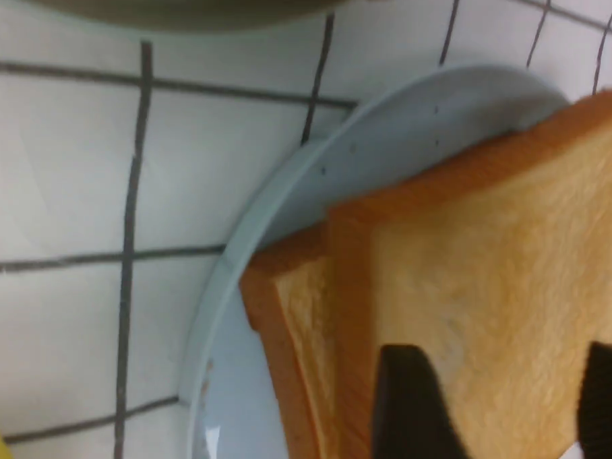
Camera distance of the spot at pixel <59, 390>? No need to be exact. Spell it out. thirteen centimetres
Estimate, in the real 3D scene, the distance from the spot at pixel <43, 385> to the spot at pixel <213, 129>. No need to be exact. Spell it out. seven centimetres
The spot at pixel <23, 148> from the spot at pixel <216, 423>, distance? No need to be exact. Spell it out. nine centimetres
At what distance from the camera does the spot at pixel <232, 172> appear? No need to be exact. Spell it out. fifteen centimetres
